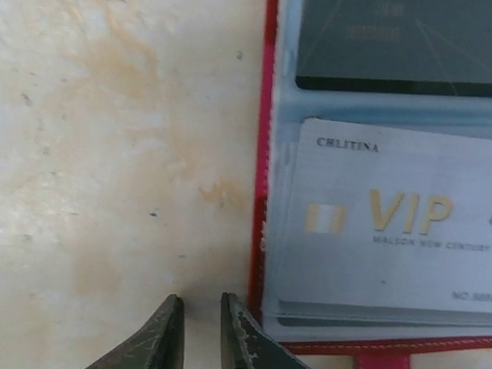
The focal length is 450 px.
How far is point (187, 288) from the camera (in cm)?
15.0
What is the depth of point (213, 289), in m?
0.15
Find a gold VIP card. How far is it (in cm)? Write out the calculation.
Location: (423, 220)
Endpoints: (411, 322), (433, 133)
Size in pixels = sqrt((433 - 411)^2 + (322 - 133)^2) = 190 px
True size: about 5.9 cm
Depth = focal length * true size / size in pixels = 450 * 5.9 / 190 = 14.0 cm
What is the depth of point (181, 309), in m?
0.14
